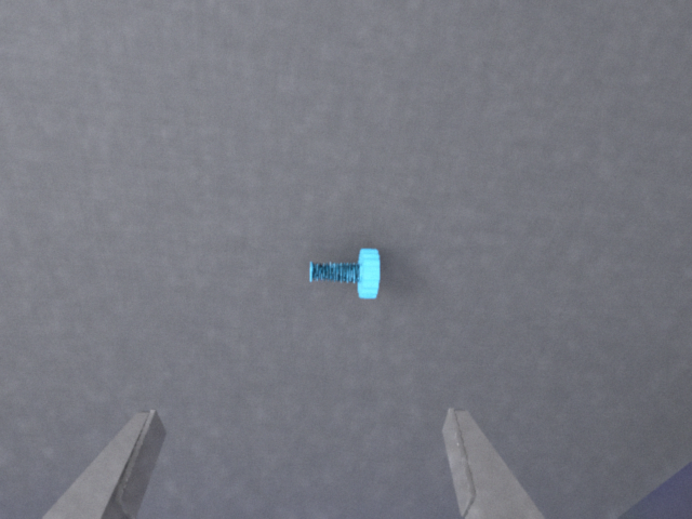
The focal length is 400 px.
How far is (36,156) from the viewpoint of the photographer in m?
0.197

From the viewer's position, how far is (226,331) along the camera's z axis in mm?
275

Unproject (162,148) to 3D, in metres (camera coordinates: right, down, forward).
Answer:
(-0.091, -0.055, 0.198)

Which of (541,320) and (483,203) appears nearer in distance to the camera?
(483,203)

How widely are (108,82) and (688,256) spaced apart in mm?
345

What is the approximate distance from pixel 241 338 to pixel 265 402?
76 millimetres

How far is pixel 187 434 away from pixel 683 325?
15.91 inches

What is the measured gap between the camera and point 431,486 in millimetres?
427

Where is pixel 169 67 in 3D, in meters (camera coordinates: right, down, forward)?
(-0.078, -0.085, 0.177)

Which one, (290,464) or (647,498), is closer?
(290,464)

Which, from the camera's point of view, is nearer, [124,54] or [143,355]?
[124,54]

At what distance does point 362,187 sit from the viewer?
0.217m

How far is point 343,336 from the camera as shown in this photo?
0.934 feet

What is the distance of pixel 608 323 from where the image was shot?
291mm

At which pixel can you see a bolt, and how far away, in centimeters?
(353,273), 22.9 centimeters

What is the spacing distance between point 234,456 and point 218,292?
0.202m

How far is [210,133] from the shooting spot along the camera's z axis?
0.195 metres

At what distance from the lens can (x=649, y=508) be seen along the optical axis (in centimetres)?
56.8
